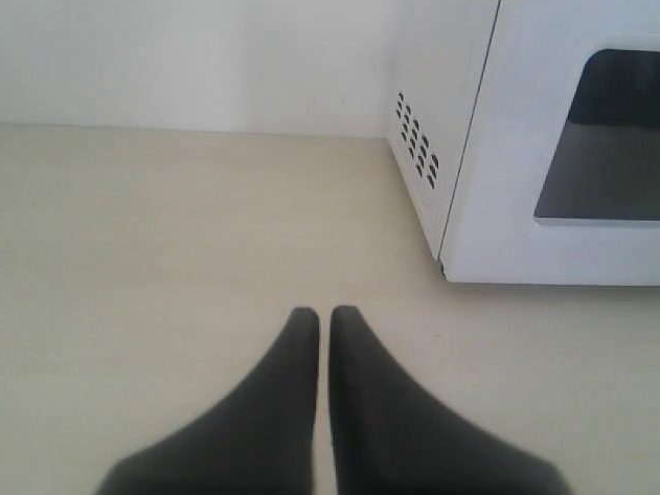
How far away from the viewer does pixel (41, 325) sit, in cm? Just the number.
36.8
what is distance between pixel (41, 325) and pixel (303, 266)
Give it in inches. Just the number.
7.8
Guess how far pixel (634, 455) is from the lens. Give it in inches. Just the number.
12.4
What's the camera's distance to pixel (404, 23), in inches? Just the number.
20.8
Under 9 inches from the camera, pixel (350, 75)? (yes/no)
no
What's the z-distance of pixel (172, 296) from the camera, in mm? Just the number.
400
